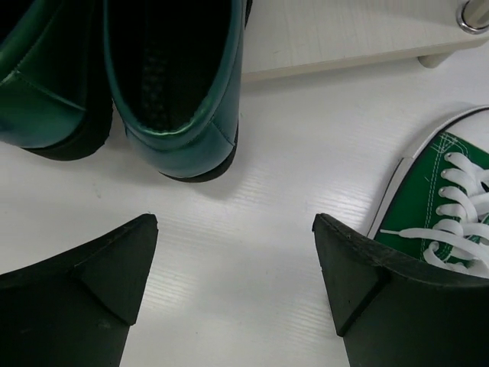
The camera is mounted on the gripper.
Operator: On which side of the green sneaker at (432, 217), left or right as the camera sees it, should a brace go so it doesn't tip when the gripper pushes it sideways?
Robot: Right
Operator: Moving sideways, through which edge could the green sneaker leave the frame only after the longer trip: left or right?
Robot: Left
